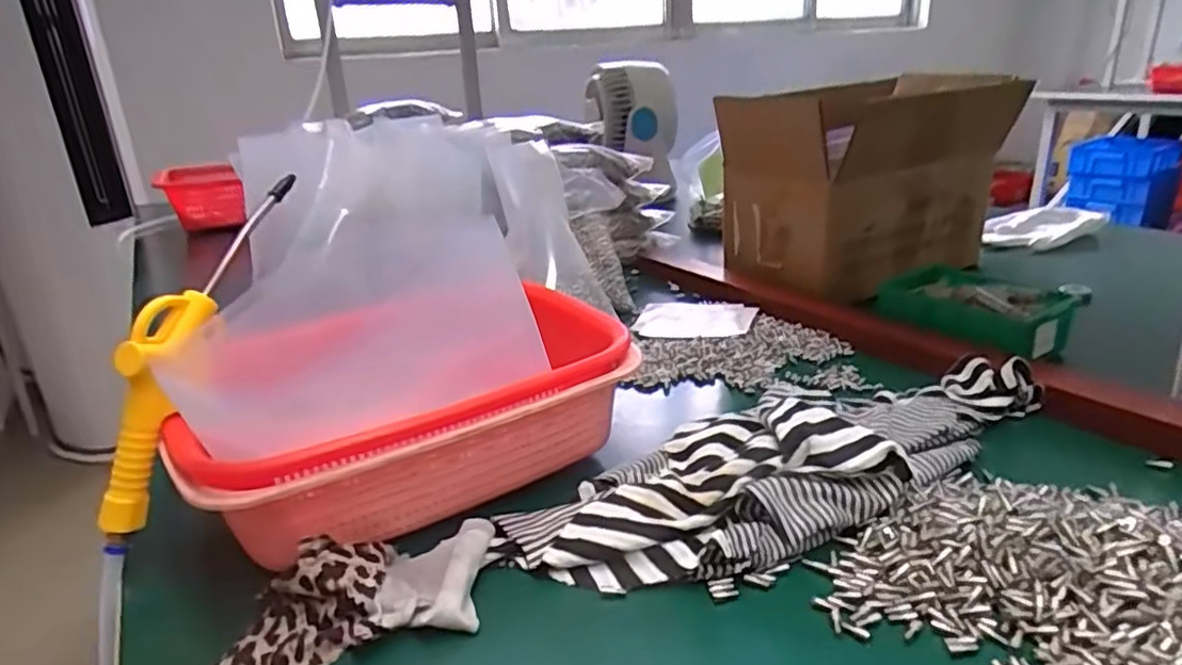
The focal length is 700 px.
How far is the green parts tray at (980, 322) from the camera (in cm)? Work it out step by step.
Edges: (880, 286), (1068, 334)
True span ≈ 18.1 cm
Span in pixels = √((1068 − 880)² + (334 − 286)²) = 194 px
Distance from the camera = focal length × true span / span in pixels = 700 × 18.1 / 194 = 65.3 cm
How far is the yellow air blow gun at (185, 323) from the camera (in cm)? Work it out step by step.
Edges: (278, 180), (119, 540)
True span ≈ 22.9 cm
Span in pixels = √((278 − 119)² + (540 − 180)²) = 394 px
Distance from the camera = focal length × true span / span in pixels = 700 × 22.9 / 394 = 40.7 cm
